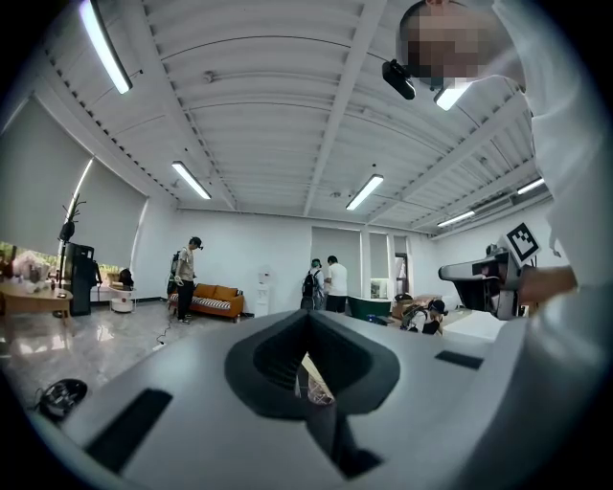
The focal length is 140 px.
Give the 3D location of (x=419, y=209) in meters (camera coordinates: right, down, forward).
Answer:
(2.966, -0.907, 3.212)

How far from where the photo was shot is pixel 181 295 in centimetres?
211.4

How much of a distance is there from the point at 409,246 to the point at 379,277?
1.589 m

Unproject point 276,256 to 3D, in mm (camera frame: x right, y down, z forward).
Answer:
(-774, 348, 3615)

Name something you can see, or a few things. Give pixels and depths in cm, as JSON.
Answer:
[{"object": "orange sofa", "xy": [215, 299], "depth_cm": 292.8}]

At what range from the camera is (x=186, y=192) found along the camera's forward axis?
296.5cm

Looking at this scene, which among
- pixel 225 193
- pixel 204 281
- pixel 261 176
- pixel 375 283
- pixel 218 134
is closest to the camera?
pixel 218 134

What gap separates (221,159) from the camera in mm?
2017

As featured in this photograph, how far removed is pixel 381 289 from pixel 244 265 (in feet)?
12.960

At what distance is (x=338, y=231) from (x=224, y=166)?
125.84 inches

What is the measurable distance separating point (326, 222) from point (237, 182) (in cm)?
250.0

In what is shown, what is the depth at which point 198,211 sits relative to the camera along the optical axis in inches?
140.36

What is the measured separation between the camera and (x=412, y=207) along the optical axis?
3.182 meters

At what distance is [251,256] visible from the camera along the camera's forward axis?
3.524m

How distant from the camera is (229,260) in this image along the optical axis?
3421 mm

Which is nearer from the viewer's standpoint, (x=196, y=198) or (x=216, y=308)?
(x=216, y=308)

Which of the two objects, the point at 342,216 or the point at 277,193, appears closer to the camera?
the point at 277,193

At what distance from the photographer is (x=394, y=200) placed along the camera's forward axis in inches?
110.72
